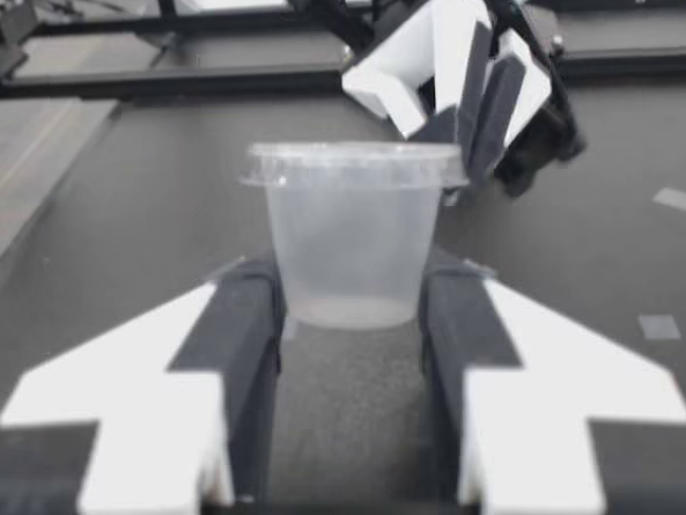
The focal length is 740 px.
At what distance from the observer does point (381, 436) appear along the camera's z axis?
1.193ft

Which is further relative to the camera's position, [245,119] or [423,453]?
[245,119]

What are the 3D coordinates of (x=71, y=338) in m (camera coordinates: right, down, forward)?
(-0.164, 0.049, 0.444)

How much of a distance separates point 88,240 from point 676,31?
59.3 centimetres

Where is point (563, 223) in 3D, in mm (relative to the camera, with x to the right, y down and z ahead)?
(149, -23, 497)

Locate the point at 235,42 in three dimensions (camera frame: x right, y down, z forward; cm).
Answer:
(-12.3, -24.7, 84.9)

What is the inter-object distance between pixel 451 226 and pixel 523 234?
4.9 cm

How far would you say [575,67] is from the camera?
65.8 centimetres

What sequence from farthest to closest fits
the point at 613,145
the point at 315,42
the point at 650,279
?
1. the point at 315,42
2. the point at 613,145
3. the point at 650,279

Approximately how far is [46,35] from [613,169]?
71.2cm

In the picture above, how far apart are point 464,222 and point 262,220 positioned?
0.474 feet

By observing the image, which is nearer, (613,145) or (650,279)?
(650,279)

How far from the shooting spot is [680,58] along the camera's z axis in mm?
648

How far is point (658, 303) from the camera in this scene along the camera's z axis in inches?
16.69

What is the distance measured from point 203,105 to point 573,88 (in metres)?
0.345

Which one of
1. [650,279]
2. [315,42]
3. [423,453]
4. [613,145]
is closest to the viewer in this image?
[423,453]

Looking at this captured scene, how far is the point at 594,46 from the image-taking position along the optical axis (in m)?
0.718

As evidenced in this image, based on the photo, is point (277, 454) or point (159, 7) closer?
point (277, 454)

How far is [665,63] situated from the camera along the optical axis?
0.650 metres

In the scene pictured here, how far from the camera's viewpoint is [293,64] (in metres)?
0.777

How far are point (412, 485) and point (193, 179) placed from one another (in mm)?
342

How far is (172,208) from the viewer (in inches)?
22.02

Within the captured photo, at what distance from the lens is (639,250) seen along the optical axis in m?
0.466
